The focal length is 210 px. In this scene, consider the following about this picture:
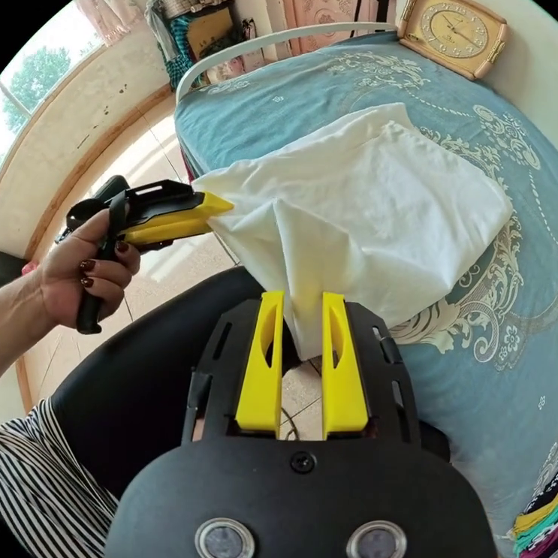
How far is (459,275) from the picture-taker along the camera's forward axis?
207 millimetres

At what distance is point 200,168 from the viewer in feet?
1.36

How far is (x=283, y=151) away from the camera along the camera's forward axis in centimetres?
28.6

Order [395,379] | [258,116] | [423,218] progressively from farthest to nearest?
[258,116] > [423,218] > [395,379]

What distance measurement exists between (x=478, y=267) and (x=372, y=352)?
10.91 inches

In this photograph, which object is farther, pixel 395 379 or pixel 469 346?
pixel 469 346

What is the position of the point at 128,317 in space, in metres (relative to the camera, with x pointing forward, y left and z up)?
(0.934, 0.783, -0.174)

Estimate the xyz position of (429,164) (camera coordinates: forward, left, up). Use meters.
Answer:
(0.261, -0.236, 0.195)

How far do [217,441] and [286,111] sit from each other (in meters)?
0.48

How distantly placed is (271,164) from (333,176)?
0.09 meters

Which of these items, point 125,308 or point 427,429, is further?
point 125,308

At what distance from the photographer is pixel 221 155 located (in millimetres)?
350

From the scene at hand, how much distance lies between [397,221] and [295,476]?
280 mm

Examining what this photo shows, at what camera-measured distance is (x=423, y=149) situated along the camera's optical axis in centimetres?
27.3

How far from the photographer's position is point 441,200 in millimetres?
240

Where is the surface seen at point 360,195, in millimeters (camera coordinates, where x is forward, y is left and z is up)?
(259, -106, 113)

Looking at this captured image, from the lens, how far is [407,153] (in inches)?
10.67

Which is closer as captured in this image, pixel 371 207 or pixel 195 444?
pixel 195 444

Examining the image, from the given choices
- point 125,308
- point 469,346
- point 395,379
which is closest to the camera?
point 395,379

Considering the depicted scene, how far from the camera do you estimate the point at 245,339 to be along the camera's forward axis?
0.284ft

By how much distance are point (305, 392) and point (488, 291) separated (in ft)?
2.23

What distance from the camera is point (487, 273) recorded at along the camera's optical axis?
204 millimetres

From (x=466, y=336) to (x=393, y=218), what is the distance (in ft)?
0.59
